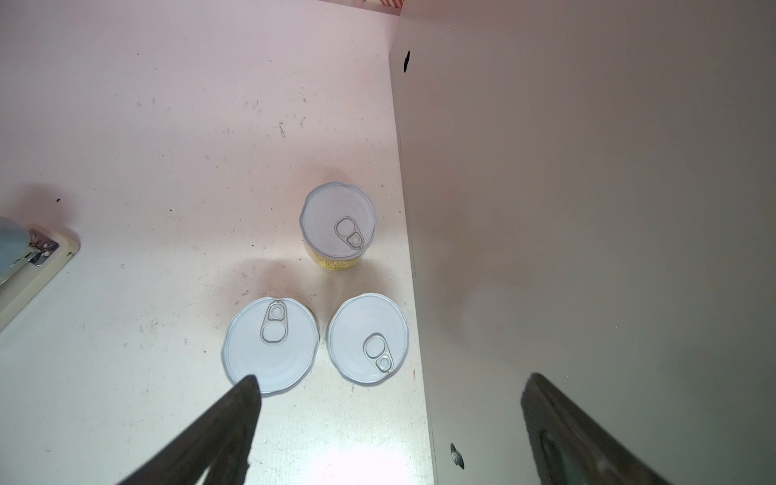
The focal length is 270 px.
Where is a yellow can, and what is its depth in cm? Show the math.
Pixel: (338, 219)
Edges: (300, 219), (374, 233)
Span in pixels = √((374 - 300)² + (233 - 219)²) = 75 px
Real span ≈ 7.1 cm
Depth = focal length × real span / span in pixels = 270 × 7.1 / 75 = 25.6 cm
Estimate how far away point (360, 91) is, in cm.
37.7
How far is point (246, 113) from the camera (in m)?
0.330
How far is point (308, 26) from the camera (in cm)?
38.2
